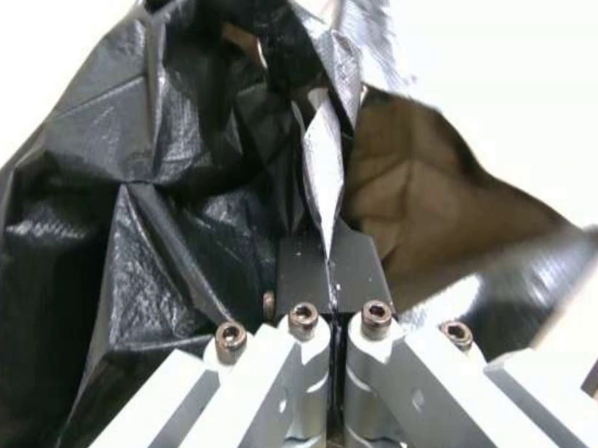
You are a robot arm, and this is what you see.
> Estimate the camera's range to pixel <38, 50>. Use mm. Digits only.
201
> Work out how far pixel <15, 108> is from the camera's viewpoint. Use mm. Digits only.
197
> How much distance separates the camera from pixel <52, 9>, in mm? Digits only.
203
> From this vantage point, how far off is pixel <99, 6>, in mm? Digits only.
217
> camera to pixel <90, 9> distance pls
Use mm. Digits only.
214
> Camera-to-pixel <15, 61> range, in mm? Digits only.
195
